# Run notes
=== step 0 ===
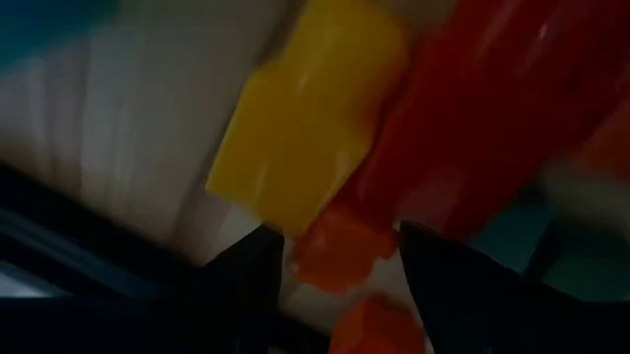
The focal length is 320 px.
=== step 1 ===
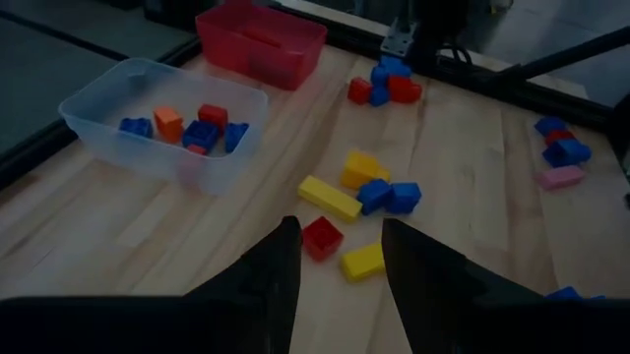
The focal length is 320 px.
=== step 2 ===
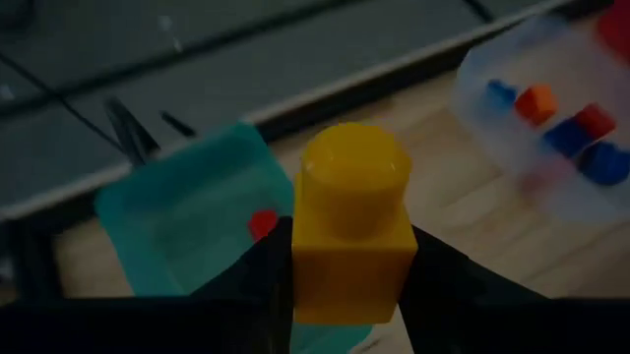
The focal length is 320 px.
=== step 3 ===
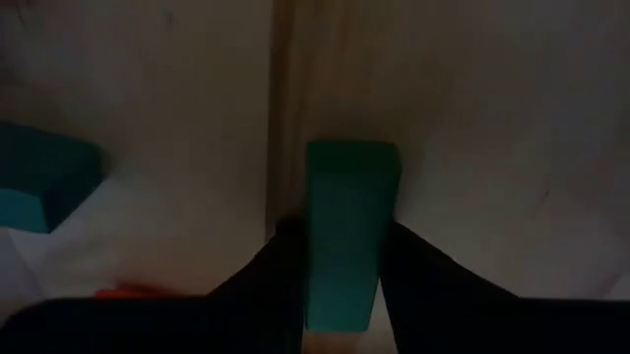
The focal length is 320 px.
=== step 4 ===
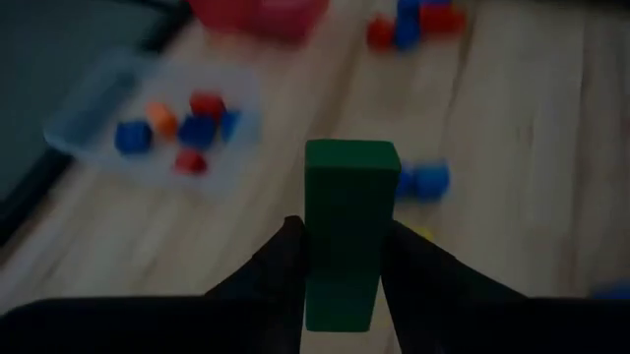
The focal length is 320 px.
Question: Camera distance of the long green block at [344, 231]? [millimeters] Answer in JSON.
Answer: {"value_mm": 92}

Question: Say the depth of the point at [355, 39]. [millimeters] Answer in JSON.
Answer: {"value_mm": 429}

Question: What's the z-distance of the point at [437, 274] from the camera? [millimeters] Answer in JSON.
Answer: {"value_mm": 67}

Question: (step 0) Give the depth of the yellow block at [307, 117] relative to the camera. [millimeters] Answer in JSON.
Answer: {"value_mm": 73}

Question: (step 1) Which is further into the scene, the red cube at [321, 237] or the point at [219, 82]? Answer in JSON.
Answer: {"value": "point at [219, 82]"}

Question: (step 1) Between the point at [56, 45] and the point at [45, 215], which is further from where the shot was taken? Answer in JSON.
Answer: {"value": "point at [56, 45]"}

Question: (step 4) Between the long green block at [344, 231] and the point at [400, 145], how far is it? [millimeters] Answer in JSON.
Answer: {"value_mm": 275}

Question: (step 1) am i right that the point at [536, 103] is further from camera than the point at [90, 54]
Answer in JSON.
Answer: {"value": false}

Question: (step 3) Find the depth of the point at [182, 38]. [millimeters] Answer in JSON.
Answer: {"value_mm": 74}

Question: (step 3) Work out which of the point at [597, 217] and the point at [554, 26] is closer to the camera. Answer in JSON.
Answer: {"value": "point at [554, 26]"}

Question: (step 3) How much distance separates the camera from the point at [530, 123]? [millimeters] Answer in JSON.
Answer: {"value_mm": 84}

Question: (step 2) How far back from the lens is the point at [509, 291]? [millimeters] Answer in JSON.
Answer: {"value_mm": 60}

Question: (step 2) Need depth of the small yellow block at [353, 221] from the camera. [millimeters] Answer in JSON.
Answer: {"value_mm": 74}

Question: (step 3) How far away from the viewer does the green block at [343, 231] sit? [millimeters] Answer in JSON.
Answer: {"value_mm": 89}

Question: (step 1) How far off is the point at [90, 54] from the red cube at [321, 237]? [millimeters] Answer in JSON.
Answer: {"value_mm": 2295}

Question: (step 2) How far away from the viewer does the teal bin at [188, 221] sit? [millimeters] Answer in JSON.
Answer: {"value_mm": 287}

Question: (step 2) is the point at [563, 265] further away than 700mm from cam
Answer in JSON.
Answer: {"value": false}

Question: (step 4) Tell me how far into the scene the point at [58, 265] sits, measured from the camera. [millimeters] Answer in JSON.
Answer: {"value_mm": 310}

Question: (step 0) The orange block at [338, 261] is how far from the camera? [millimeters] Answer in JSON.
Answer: {"value_mm": 94}

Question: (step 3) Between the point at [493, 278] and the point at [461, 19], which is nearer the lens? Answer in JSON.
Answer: {"value": "point at [461, 19]"}

